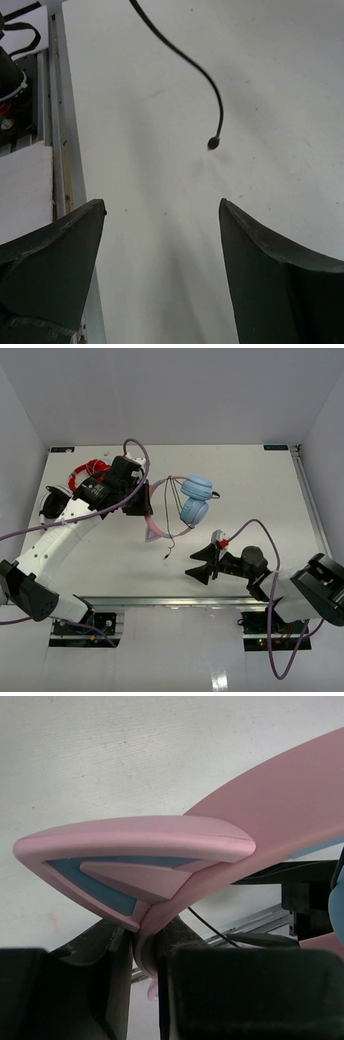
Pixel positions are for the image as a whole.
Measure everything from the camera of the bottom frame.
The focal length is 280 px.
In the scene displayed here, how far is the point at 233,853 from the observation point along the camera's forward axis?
2.86 inches

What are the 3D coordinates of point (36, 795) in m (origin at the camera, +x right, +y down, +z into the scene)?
(-0.155, -0.083, 0.313)

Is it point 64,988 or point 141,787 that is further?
point 141,787

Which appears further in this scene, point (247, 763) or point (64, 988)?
point (247, 763)

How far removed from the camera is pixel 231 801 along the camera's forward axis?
0.265 feet

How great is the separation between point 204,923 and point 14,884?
0.898ft

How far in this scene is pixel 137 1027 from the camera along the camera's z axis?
0.444 metres

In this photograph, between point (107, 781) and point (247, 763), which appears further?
point (247, 763)

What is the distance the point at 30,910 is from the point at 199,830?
1.089ft

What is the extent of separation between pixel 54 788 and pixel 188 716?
0.615 ft

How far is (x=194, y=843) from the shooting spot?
71 mm

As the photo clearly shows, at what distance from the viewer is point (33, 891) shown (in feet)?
1.109

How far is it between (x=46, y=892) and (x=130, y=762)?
0.629 feet

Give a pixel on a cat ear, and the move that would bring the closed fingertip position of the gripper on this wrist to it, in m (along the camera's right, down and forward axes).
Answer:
(134,850), offset (0.004, -0.023, -0.077)

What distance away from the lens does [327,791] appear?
7.1 cm

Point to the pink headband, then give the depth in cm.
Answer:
(306,803), 7.1 cm

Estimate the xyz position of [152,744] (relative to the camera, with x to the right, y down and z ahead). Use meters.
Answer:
(-0.024, -0.152, 0.346)

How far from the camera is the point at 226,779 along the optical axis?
0.393 meters

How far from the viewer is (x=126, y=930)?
103mm
